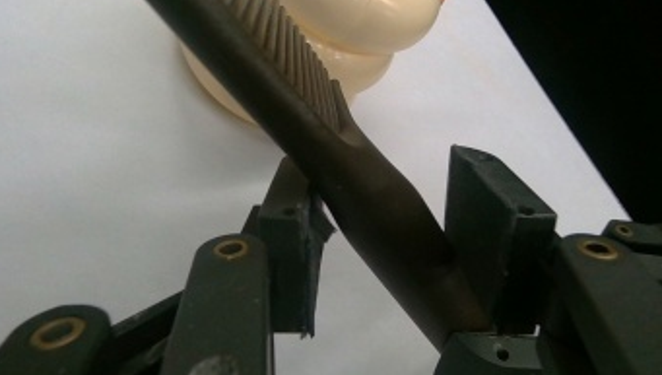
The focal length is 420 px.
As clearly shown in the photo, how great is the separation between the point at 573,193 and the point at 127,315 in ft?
1.32

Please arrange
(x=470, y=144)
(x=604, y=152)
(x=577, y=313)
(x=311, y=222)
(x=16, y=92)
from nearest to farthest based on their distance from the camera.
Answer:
(x=577, y=313), (x=311, y=222), (x=16, y=92), (x=470, y=144), (x=604, y=152)

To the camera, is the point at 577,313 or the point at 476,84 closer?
the point at 577,313

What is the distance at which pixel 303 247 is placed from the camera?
3.05 inches

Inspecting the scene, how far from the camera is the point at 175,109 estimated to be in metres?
0.20

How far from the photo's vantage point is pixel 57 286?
14.0 cm

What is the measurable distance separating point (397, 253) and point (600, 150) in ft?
3.80

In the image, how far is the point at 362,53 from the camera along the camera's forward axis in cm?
17.6

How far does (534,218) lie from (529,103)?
0.42 metres

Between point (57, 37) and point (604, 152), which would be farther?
point (604, 152)

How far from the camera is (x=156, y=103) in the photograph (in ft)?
0.63

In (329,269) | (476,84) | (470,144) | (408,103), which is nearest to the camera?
(329,269)

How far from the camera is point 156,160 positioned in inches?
7.07

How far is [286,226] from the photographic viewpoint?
76 mm

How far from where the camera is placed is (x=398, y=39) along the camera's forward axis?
16.9 centimetres

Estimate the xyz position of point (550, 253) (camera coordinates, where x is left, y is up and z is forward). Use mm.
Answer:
(-41, -12, 77)

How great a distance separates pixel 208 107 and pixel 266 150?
0.04 metres

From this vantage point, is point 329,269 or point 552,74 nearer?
point 329,269

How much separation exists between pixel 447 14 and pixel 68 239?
1.344 feet

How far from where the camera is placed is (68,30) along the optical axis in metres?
0.18

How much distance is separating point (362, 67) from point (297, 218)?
0.13 m

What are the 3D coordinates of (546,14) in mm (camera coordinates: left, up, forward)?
(-565, 453, 1068)

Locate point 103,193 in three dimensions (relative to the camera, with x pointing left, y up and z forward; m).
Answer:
(0.086, -0.002, 0.162)
